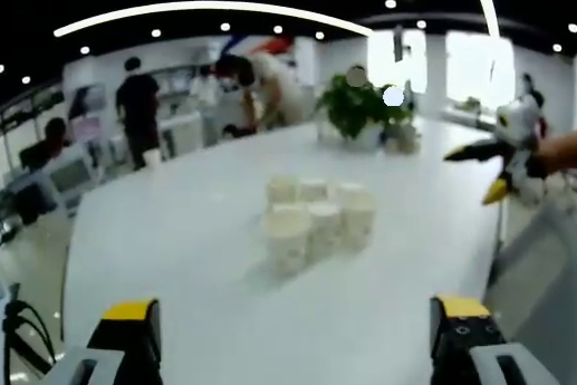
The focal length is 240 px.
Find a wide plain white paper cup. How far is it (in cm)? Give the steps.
Pixel: (288, 222)
Edges: (268, 240), (307, 240)
Span in the image = 307 - 268 = 39 px
Physical span ≈ 5.7 cm
Depth = focal length · physical span / span in the image = 240 · 5.7 / 39 = 35.1 cm
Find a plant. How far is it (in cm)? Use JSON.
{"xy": [352, 107], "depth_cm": 83.5}
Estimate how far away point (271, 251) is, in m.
0.352
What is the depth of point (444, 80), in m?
4.056
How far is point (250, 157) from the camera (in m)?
0.932
